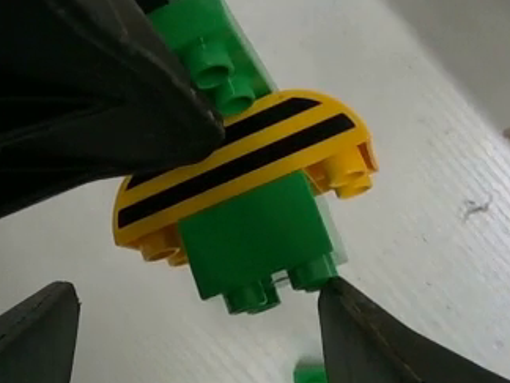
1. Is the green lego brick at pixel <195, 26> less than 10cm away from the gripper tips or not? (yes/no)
yes
